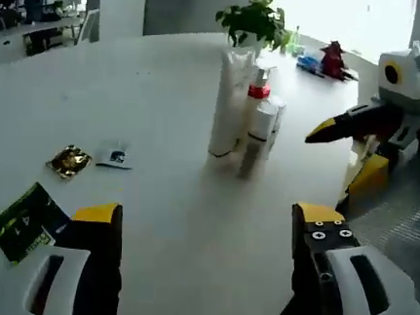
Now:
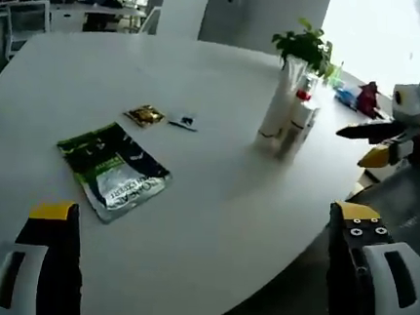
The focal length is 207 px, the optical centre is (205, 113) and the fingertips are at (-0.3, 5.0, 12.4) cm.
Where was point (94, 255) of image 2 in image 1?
out of view
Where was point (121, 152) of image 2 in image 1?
[46, 225]
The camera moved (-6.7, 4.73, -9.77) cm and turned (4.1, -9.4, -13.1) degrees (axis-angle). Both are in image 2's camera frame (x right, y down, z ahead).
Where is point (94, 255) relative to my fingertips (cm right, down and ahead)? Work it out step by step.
Match in image 1: out of view, so can't triangulate
Depth ~ 15.1 cm
Right of the camera ~ -11.3 cm
Down from the camera ~ 14.4 cm
From the fingertips = (right, down, depth) - fingertips = (-11.3, 14.4, 15.1) - (-0.3, 5.0, 12.4) = (-11.0, 9.4, 2.7) cm
Between the fingers? no
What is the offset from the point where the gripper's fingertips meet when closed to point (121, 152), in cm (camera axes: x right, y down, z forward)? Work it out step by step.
Match in image 1: (46, 225)
Lens distortion: too large to triangulate
Depth ~ 29.2 cm
Right of the camera ~ -12.7 cm
Down from the camera ~ 6.0 cm
From the fingertips = (right, down, depth) - fingertips = (-12.7, 6.0, 29.2) - (-0.3, 5.0, 12.4) = (-12.4, 1.0, 16.8) cm
Between the fingers? no
